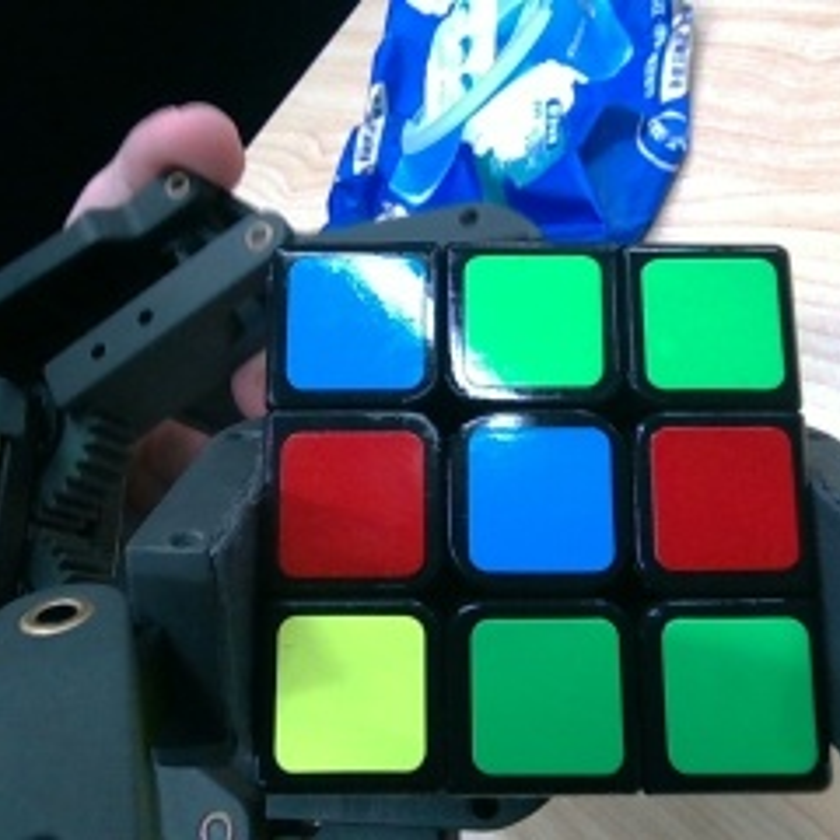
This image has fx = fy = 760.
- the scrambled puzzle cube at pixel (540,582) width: 5.7 cm.
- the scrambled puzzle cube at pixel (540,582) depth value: 7.9 cm.
